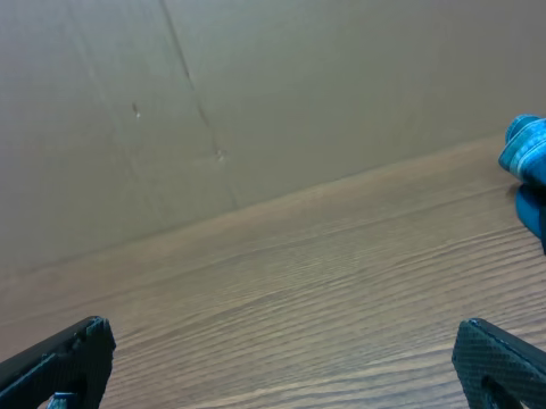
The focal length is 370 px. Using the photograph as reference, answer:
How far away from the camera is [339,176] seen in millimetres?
631

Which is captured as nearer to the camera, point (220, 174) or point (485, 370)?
point (485, 370)

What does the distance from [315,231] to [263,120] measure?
20.8 centimetres

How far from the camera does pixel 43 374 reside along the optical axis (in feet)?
0.232

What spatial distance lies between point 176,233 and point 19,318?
25.7 cm

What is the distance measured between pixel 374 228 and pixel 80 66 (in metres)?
0.495

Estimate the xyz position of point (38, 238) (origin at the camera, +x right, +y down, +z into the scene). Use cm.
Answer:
(-42.9, 6.1, 68.3)

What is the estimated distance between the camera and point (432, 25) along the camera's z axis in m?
0.535

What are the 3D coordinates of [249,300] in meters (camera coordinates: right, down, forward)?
(-0.026, 0.108, 0.415)

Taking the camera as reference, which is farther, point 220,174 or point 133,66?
point 220,174

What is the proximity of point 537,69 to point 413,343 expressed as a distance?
0.510 metres

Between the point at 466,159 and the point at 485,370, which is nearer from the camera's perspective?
the point at 485,370

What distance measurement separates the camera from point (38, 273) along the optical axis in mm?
691

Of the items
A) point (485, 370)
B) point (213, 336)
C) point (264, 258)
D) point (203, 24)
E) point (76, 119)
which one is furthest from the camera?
point (76, 119)

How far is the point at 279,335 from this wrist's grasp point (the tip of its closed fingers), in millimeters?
273

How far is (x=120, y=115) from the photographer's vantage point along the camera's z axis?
0.592 metres

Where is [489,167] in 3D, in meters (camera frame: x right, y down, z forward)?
(0.301, -0.051, 0.501)

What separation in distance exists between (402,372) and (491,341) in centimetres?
22.6

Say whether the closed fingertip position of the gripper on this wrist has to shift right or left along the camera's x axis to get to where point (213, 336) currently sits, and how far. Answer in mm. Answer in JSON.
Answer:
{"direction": "left", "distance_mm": 64}

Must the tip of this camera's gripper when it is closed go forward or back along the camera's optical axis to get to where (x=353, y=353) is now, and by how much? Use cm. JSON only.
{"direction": "forward", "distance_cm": 21.0}

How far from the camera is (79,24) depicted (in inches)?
21.29

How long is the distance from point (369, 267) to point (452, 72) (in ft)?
1.189

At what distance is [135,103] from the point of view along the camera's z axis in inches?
23.03

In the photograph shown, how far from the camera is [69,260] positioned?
690mm

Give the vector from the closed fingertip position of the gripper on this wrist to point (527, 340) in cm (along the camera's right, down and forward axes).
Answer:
(18.4, 6.5, 16.9)

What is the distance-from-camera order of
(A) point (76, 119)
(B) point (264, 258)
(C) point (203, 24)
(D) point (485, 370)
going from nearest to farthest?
(D) point (485, 370) < (B) point (264, 258) < (C) point (203, 24) < (A) point (76, 119)

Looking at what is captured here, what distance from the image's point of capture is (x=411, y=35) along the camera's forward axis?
0.541 m
